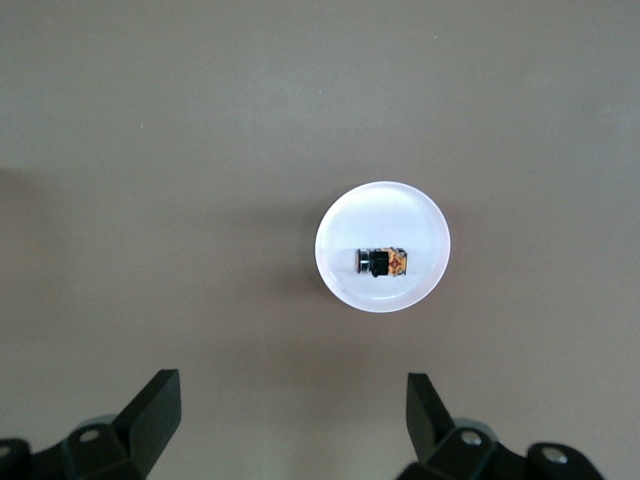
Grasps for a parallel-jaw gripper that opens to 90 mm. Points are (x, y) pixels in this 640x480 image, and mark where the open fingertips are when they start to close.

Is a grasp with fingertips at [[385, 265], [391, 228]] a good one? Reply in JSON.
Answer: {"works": false, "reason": "finger_hits_object"}

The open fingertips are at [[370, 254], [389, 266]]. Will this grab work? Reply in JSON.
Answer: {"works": false, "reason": "too_narrow"}

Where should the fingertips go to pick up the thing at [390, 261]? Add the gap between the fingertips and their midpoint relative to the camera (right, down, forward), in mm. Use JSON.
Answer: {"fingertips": [[379, 240], [380, 279]], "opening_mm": 57, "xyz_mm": [82, 26, 547]}

